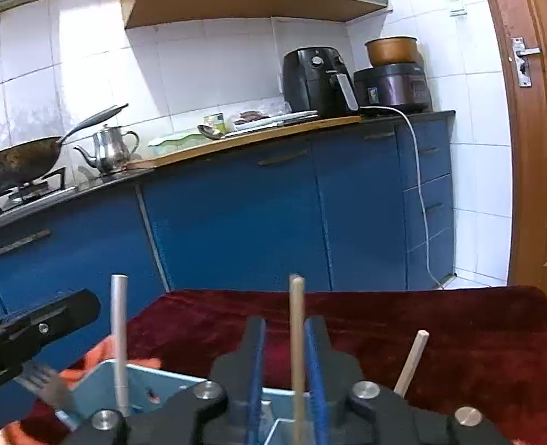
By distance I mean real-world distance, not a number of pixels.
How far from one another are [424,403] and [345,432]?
0.22 metres

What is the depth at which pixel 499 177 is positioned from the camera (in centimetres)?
114.9

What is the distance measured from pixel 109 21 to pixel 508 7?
55.88 inches

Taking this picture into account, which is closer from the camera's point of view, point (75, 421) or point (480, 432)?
point (480, 432)

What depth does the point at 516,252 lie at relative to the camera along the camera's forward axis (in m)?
1.09

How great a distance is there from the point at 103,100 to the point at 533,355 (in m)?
1.28

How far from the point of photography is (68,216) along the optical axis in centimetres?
59.8

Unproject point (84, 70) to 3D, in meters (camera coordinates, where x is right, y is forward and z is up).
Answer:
(-0.664, 0.965, 0.540)

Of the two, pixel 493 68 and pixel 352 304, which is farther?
pixel 493 68

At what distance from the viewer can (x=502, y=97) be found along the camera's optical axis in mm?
1022

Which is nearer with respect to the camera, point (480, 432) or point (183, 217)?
point (480, 432)

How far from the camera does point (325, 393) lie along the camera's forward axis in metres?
0.08

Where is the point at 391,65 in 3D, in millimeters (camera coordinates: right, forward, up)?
(457, 1165, 620)

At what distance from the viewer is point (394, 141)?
3.531 ft

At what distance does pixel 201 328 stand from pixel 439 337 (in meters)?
0.28

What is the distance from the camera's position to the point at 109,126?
40.97 inches

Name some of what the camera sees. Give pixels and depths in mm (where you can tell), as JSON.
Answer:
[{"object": "upright pale wooden chopstick", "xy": [296, 354]}, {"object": "fork", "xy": [47, 384], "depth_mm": 153}, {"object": "grey chopstick", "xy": [120, 343], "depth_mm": 192}]

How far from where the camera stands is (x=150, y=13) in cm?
94.8
